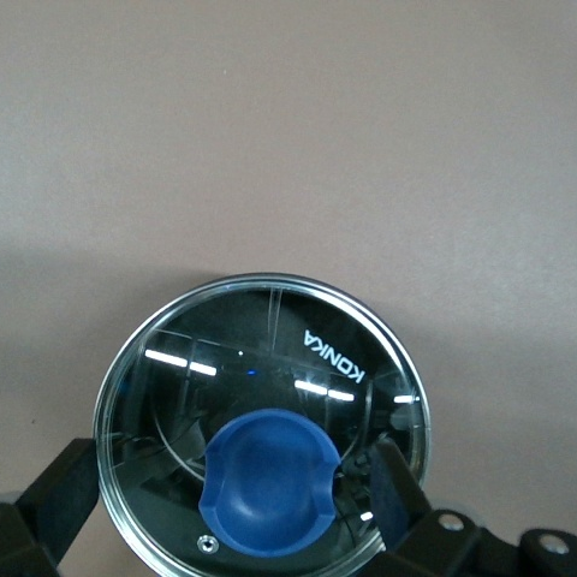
**Question:** Does the hand have to go higher or lower in its camera image to point at the blue knob at (x=271, y=483)? Answer in JSON.
**Answer:** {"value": "down"}

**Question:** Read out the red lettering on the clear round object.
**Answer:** The lettering is white, not red, and it reads KONKA.

**Question:** What advance is still needed to bring the fingertips level with the blue knob at (x=271, y=483)? Answer in millimetres. A rough figure will do. Answer in JSON.
**Answer:** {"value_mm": 23}

**Question:** left or right of the gripper, the blue knob at (x=271, y=483)? Answer in JSON.
**Answer:** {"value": "right"}

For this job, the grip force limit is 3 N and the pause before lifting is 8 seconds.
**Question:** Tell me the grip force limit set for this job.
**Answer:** The grip force limit is 3 N.

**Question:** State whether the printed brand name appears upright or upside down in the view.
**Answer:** Upside down

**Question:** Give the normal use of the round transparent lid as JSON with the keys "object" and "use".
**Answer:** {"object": "round transparent lid", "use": "covering a container"}

